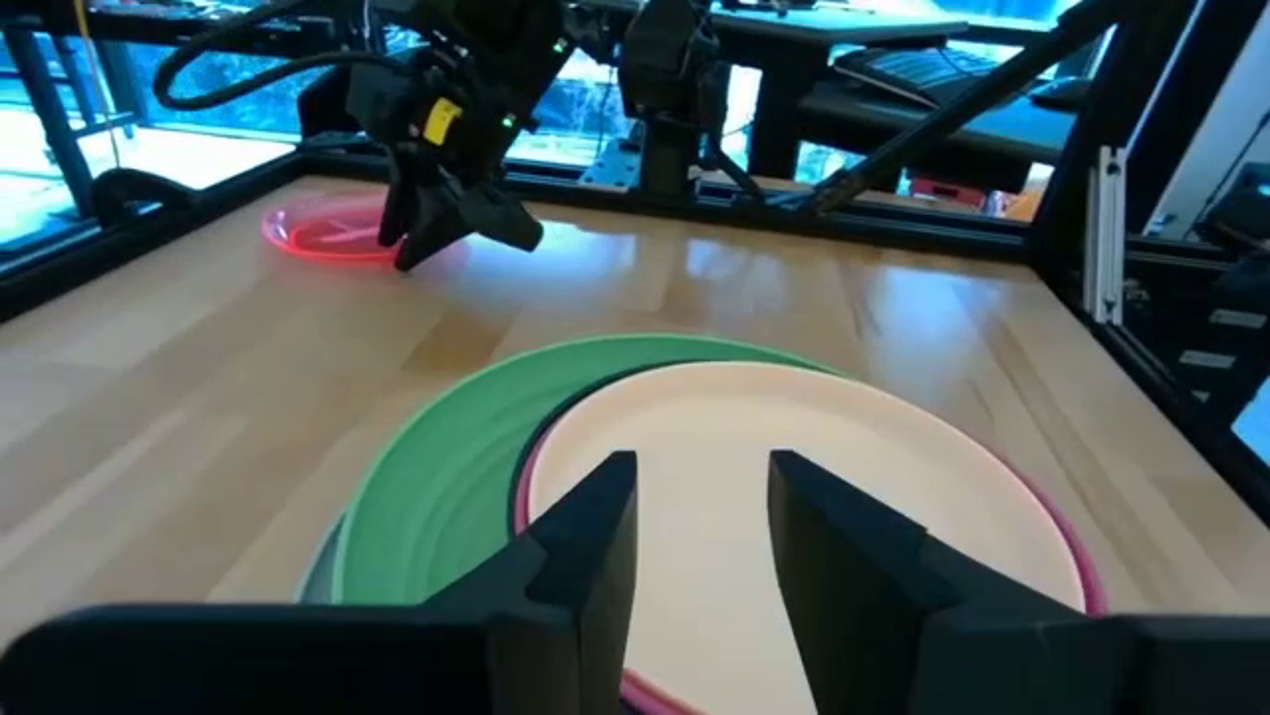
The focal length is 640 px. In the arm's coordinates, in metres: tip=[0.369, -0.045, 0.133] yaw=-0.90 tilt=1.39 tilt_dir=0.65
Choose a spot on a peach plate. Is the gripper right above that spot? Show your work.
Peach plate: at (794, 414)
Spot straight below the gripper: below the picture
Offset right in the picture ≈ 0.069 m
Offset up in the picture ≈ 0.157 m
Picture right, in the arm's axes = (cos(yaw), sin(yaw)) = (cos(-0.90), sin(-0.90)) = (0.622, -0.783)
Picture up, in the arm's axes = (-sin(yaw), cos(yaw)) = (0.783, 0.622)
Move = offset right · picture right + offset up · picture up = 0.069 · (0.622, -0.783) + 0.157 · (0.783, 0.622) = (0.166, 0.044) m
Goal = tip + move = (0.369, -0.045) + (0.166, 0.044) = (0.535, -0.001) m
Distance to move = √(0.166² + 0.044²) = 0.172 m
Lined up (within 0.02 m)? 0.172 ≥ 0.02, so no
